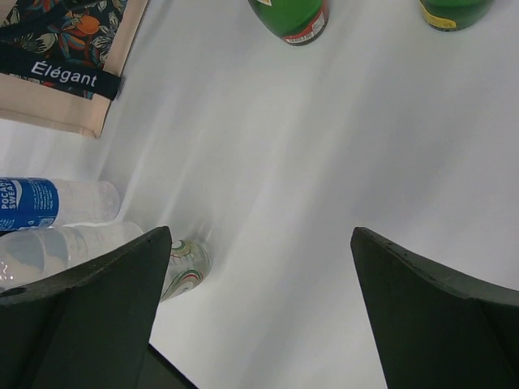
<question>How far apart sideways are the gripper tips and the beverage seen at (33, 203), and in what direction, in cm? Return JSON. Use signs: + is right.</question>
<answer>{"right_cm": -26.8}</answer>
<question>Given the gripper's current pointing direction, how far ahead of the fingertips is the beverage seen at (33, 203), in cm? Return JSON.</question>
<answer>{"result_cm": 14.5}</answer>
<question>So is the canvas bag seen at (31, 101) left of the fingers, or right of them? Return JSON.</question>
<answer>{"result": "left"}</answer>
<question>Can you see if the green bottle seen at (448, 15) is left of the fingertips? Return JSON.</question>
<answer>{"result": false}</answer>
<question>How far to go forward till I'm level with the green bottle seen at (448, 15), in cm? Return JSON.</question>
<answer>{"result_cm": 20.9}</answer>
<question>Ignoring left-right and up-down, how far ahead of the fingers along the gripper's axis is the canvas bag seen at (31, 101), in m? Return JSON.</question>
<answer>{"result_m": 0.285}</answer>
